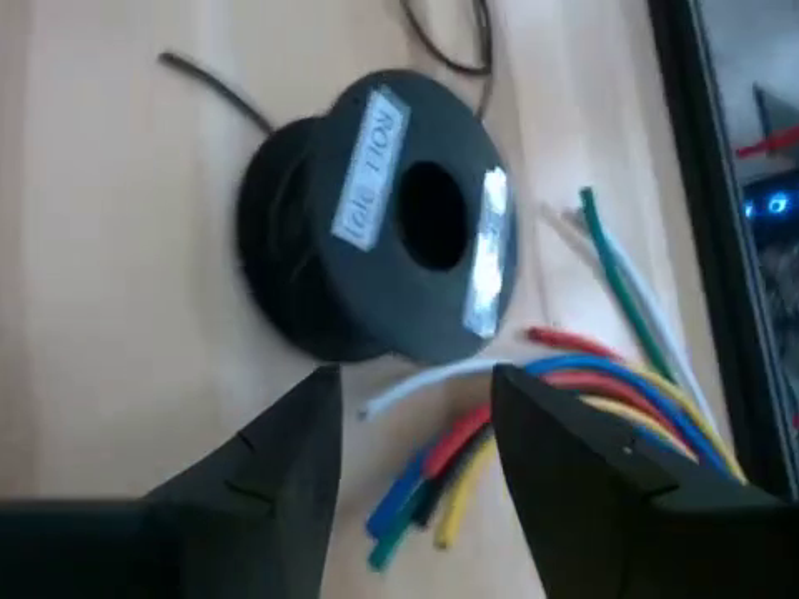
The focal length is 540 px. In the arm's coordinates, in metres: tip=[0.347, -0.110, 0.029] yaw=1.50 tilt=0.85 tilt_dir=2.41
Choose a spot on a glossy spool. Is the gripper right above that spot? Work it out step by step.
Glossy spool: at (375, 217)
Going straight down, the gripper lands at: (325, 397)
Gap right in the picture ≈ -0.012 m (measured in the arm's xy plane; from this camera angle, the point appears right of the landing spot)
Gap up in the picture ≈ 0.034 m
Picture right, in the arm's axes = (cos(yaw), sin(yaw)) = (cos(1.50), sin(1.50)) = (0.071, 0.997)
Picture up, in the arm's axes = (-sin(yaw), cos(yaw)) = (-0.997, 0.071)
Move = gap right · picture right + gap up · picture up = -0.012 · (0.071, 0.997) + 0.034 · (-0.997, 0.071) = (-0.035, -0.010) m
Target = tip + move = (0.347, -0.110) + (-0.035, -0.010) = (0.312, -0.120) m
Length of the move = √((-0.035)² + (-0.010)²) = 0.036 m
Lined up (within 0.02 m)? 0.036 ≥ 0.02, so no
